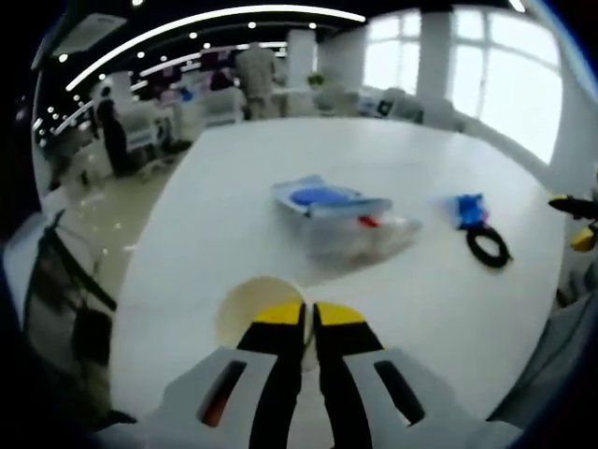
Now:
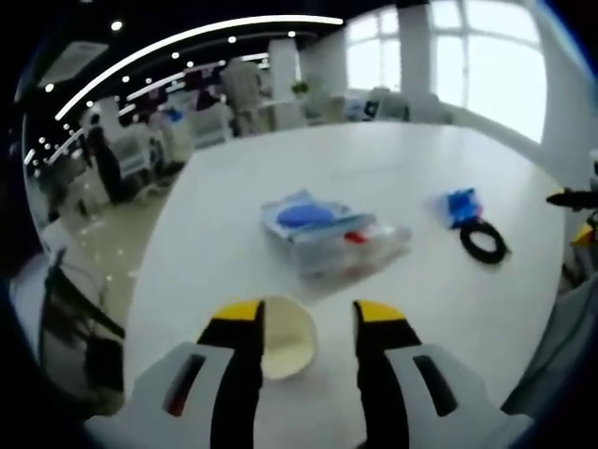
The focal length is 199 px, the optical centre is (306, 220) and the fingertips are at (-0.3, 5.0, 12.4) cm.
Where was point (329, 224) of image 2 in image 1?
[345, 204]
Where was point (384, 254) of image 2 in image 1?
[393, 244]
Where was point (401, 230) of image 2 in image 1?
[411, 222]
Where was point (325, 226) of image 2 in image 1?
[342, 206]
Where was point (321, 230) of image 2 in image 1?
[338, 209]
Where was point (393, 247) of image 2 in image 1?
[402, 238]
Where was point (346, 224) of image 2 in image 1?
[362, 206]
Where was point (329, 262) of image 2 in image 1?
[339, 244]
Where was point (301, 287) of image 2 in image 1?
[309, 268]
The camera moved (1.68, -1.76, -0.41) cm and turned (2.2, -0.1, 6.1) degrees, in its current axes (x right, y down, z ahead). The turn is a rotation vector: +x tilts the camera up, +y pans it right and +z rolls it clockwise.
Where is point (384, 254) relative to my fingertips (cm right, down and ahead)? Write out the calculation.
Same point in image 1: (393, 244)
Lens distortion: too large to triangulate
Depth by eye ≈ 26.8 cm
Right of the camera ≈ 11.2 cm
Down from the camera ≈ 5.0 cm
From the fingertips = (right, down, depth) - fingertips = (11.2, 5.0, 26.8) - (-0.3, 5.0, 12.4) = (11.5, 0.0, 14.4) cm
Between the fingers? no
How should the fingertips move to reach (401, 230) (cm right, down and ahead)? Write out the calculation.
Same point in image 1: (411, 222)
Lens distortion: too large to triangulate
Depth by eye ≈ 26.7 cm
Right of the camera ≈ 13.8 cm
Down from the camera ≈ 1.5 cm
From the fingertips = (right, down, depth) - fingertips = (13.8, 1.5, 26.7) - (-0.3, 5.0, 12.4) = (14.1, -3.5, 14.3) cm
Between the fingers? no
